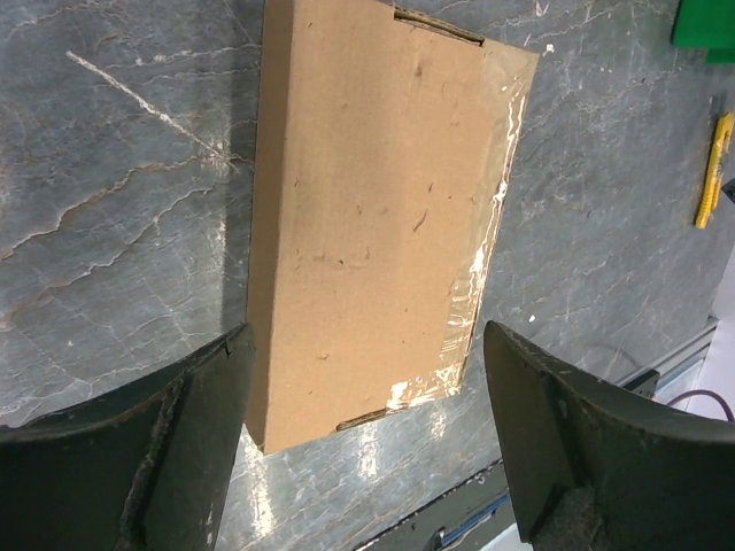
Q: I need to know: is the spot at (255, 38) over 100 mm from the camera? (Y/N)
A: Y
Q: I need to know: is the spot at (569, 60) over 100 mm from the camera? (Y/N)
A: Y
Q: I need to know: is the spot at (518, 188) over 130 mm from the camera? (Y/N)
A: Y
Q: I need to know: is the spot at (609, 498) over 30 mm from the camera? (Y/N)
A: Y
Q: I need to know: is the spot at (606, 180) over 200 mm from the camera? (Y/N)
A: Y
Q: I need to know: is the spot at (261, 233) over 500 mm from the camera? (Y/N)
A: N
